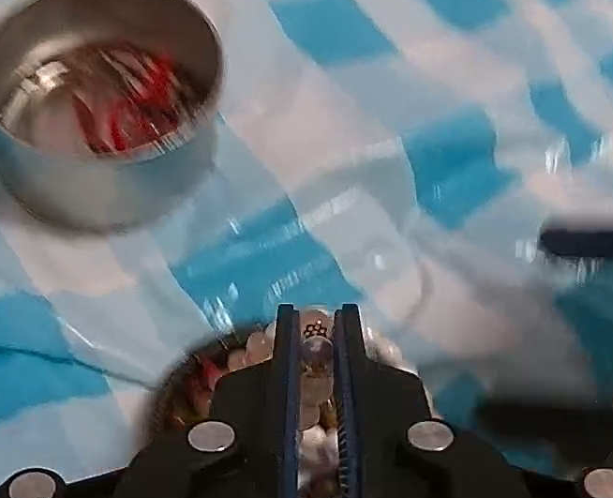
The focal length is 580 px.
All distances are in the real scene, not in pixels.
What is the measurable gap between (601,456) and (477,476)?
0.213 ft

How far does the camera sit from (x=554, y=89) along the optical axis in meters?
0.330

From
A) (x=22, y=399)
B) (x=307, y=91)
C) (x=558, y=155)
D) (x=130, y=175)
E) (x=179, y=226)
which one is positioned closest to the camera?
(x=22, y=399)

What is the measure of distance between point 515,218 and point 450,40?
5.04 inches

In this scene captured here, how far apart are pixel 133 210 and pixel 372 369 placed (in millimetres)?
136

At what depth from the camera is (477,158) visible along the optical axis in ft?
0.892

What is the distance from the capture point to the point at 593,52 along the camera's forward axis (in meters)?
0.371

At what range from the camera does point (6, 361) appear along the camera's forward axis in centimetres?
16.9

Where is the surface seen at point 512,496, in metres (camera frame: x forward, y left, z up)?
(0.070, -0.027, -0.034)

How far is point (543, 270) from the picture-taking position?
230mm

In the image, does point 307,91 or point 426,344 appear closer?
point 426,344

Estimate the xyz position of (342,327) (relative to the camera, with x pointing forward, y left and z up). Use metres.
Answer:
(0.116, -0.007, -0.016)

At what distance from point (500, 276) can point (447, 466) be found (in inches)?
6.47

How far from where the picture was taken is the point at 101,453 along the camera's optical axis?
0.157 meters

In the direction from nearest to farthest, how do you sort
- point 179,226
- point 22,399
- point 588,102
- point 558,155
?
1. point 22,399
2. point 179,226
3. point 558,155
4. point 588,102

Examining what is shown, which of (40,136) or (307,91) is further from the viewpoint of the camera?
(307,91)

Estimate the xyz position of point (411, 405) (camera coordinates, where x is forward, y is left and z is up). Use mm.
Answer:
(93, -17, -26)

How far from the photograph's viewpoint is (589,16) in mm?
391

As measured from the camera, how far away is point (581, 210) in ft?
0.888

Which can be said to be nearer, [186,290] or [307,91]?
[186,290]

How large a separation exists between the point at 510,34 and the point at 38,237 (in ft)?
0.973

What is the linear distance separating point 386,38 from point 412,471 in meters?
0.269

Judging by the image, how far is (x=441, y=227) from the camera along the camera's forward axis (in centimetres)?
25.1
